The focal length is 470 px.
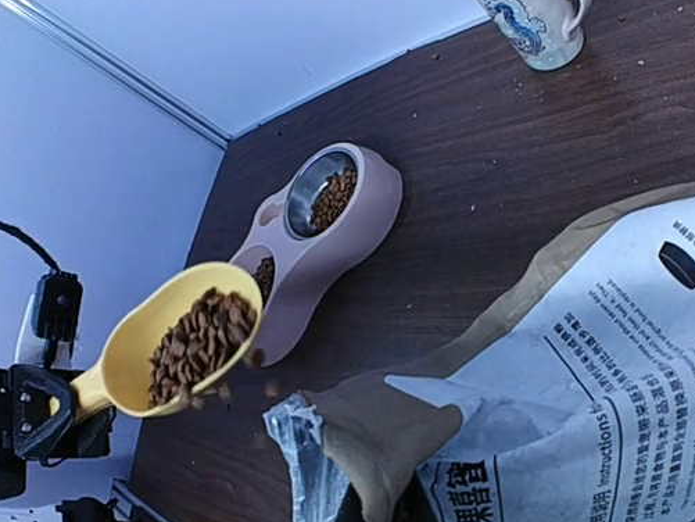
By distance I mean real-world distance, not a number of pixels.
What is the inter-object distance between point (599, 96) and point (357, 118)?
1.148ft

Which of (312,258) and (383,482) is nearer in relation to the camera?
(383,482)

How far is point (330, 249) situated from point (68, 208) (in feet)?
1.781

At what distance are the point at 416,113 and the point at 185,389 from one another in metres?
0.457

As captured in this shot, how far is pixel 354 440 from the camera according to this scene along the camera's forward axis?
0.280ft

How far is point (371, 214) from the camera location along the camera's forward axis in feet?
1.634

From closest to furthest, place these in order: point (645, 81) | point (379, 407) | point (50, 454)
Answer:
1. point (379, 407)
2. point (50, 454)
3. point (645, 81)

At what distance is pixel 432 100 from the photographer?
0.551 m

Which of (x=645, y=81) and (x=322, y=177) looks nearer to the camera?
(x=645, y=81)

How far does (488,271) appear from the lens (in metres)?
0.402

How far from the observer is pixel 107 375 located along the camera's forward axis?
24.1 cm

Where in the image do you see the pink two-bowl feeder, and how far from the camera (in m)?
(375, 204), 0.499 m

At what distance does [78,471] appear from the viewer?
0.681 meters

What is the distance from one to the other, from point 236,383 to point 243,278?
423 millimetres

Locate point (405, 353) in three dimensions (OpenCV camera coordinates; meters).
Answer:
(0.053, 0.086, 0.430)

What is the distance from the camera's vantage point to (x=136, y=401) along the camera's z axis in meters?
0.236

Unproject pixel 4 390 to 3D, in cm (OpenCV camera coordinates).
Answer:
(-25.1, 9.8, 27.4)

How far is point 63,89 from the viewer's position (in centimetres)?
74.0
